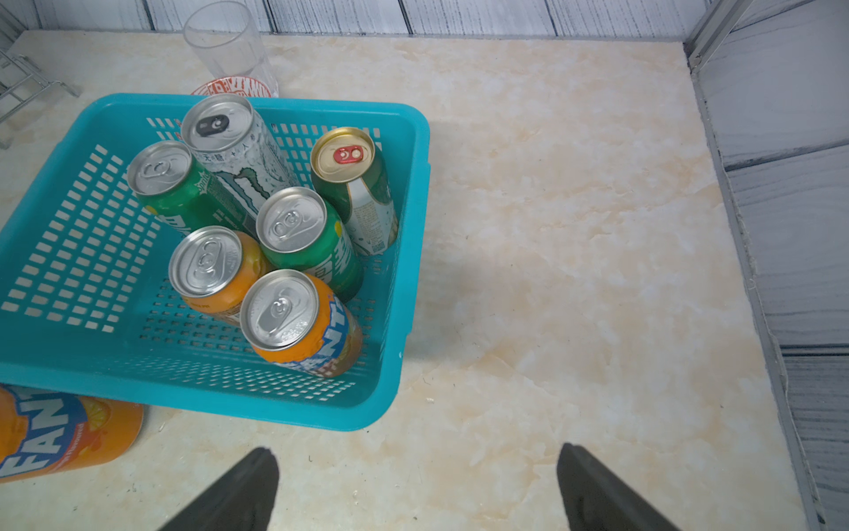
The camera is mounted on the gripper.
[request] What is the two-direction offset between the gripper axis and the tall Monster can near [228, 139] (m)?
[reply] Shift 0.137 m left and 0.077 m up.
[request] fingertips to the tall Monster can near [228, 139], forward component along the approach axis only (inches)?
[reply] Roughly 6.5 in ahead of the tips.
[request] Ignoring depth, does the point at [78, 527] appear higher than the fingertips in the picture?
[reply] No.
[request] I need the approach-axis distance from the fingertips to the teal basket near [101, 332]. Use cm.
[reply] Around 17.8 cm to go.
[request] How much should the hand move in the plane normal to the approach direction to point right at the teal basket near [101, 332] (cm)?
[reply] The gripper should go 31.9 cm left and 8.8 cm down.
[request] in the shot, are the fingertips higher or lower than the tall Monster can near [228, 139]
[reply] In the shot, the fingertips appear lower than the tall Monster can near [228, 139].
